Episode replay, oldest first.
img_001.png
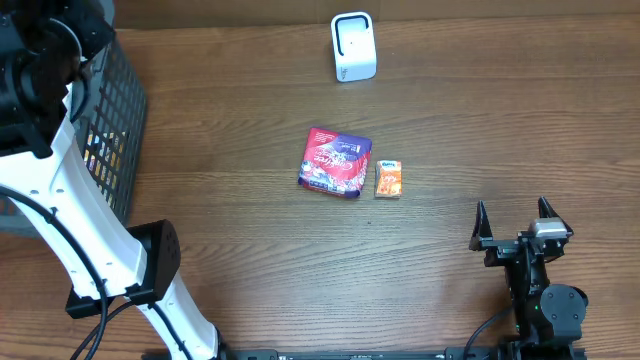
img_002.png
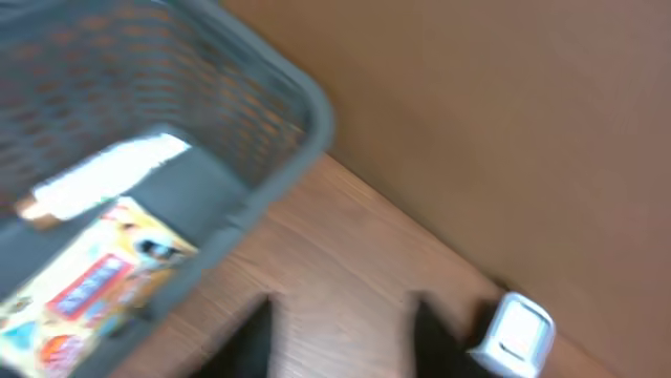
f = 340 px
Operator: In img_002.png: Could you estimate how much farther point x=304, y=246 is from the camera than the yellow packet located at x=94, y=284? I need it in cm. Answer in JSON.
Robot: {"estimate_cm": 17.0}
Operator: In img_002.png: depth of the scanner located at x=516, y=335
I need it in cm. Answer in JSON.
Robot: {"estimate_cm": 54.8}
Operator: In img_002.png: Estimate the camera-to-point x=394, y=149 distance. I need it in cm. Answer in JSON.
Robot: {"estimate_cm": 57.8}
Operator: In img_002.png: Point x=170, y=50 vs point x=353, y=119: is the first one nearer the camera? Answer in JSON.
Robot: {"estimate": true}
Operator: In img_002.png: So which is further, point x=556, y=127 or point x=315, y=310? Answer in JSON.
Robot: {"estimate": "point x=315, y=310"}
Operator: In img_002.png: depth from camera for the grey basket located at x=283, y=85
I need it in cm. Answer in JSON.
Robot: {"estimate_cm": 36.1}
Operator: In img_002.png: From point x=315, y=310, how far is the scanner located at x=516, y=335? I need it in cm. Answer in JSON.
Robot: {"estimate_cm": 32.9}
